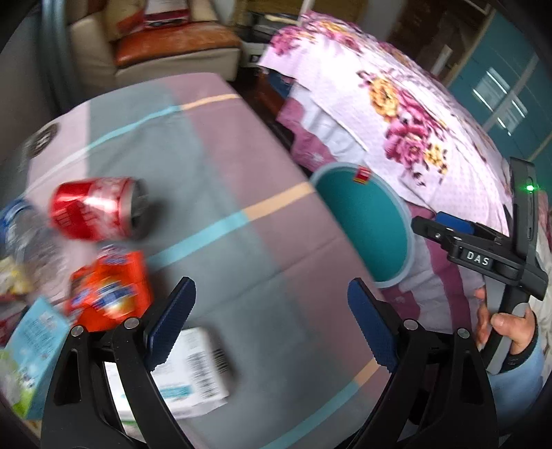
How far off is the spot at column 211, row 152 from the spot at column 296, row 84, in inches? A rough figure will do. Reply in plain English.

20 in or so.

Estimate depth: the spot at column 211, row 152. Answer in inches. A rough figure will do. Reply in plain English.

9 in.

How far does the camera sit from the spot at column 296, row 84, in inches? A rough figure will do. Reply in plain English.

Close to 22 in.

